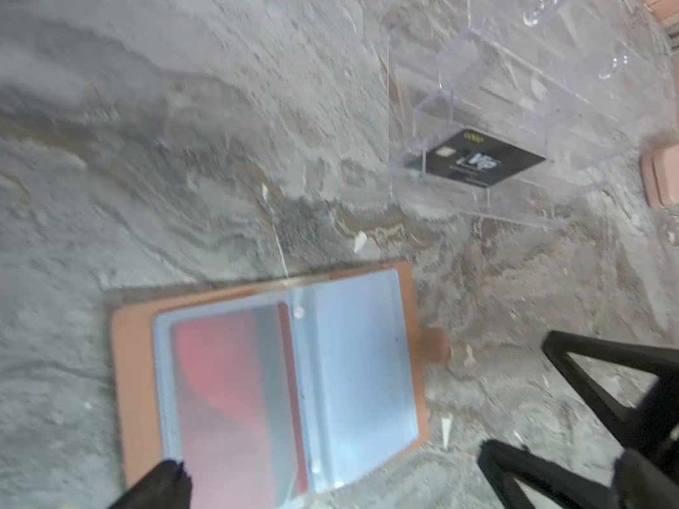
In 3D, how far are the fingertips from the black VIP credit card (centimetres)? Number only.

21.4

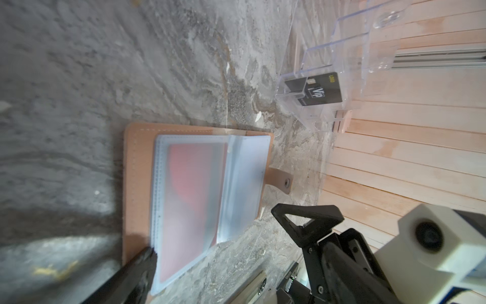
In 3D, how far are the fingertips from the black VIP credit card (centimetres)? Number only.

19.5

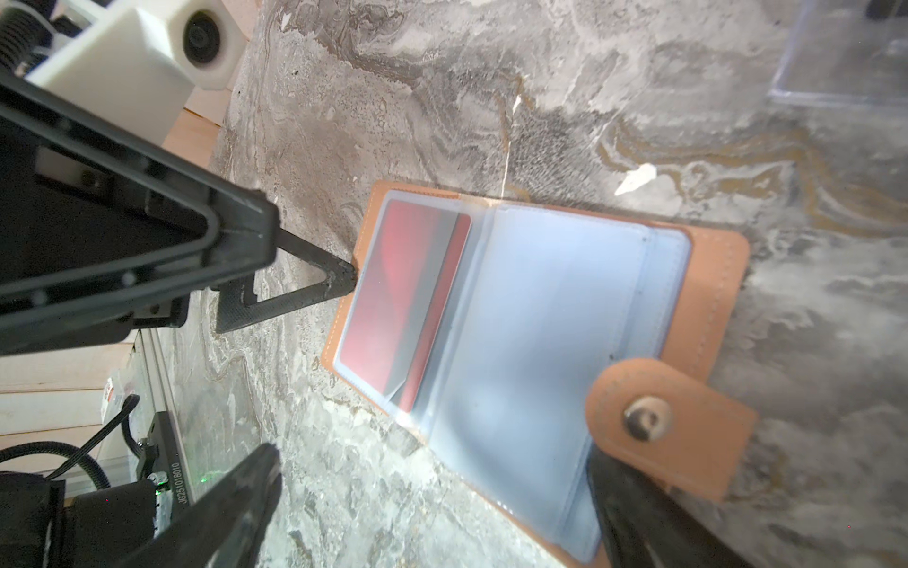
In 3D, how far are the fingertips from the red credit card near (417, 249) (centimetres)? Number only.

8.5

